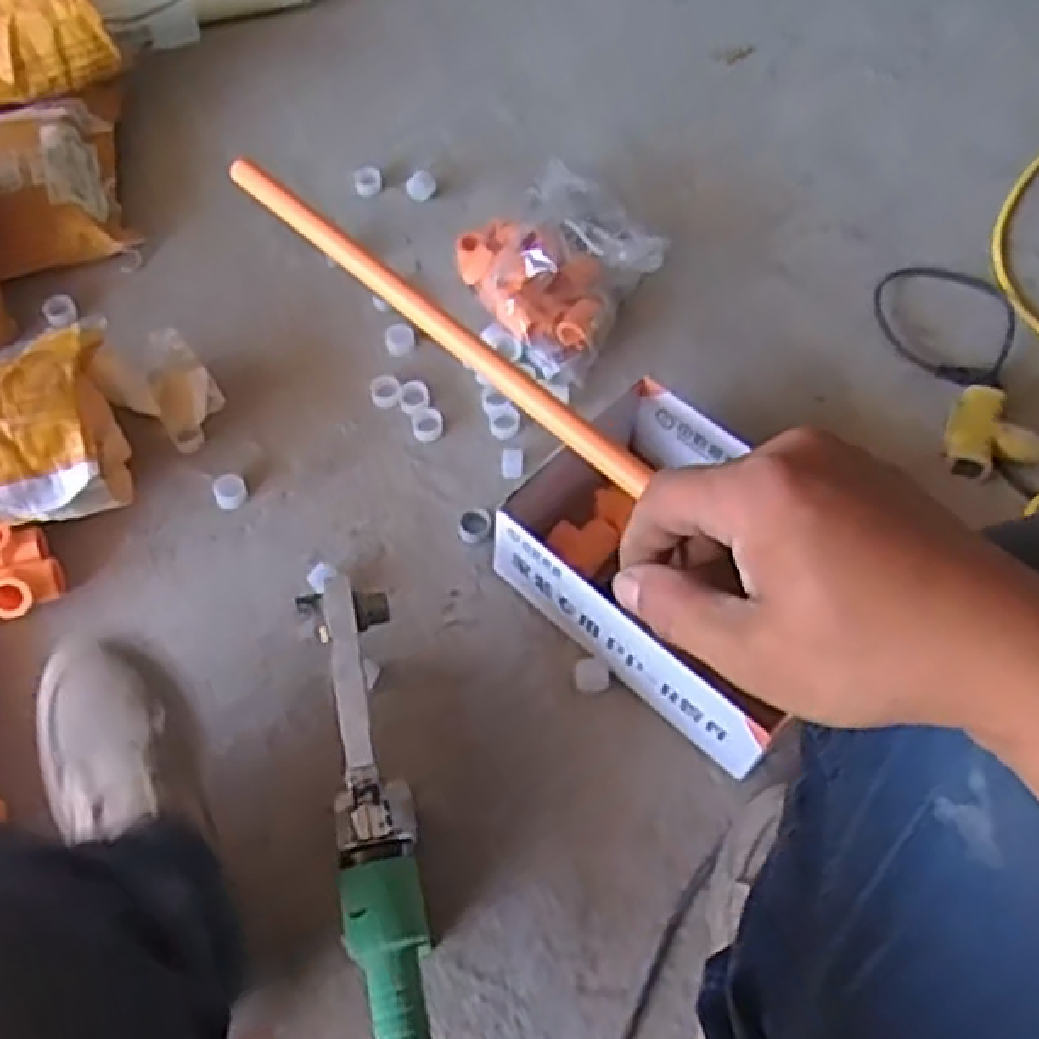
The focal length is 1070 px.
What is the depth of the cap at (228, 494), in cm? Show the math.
Edges: (229, 472), (229, 511)
True span ≈ 3.5 cm
Span in the image = 511 − 472 = 39 px
Distance from the camera = focal length × true span ÷ span in the image = 1070 × 3.5 ÷ 39 = 96.0 cm
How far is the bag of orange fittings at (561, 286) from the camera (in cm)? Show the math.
Edges: (456, 239), (596, 356)
True span ≈ 18.0 cm
Span in the image = √((596 − 456)² + (356 − 239)²) = 182 px
Distance from the camera = focal length × true span ÷ span in the image = 1070 × 18.0 ÷ 182 = 105.8 cm
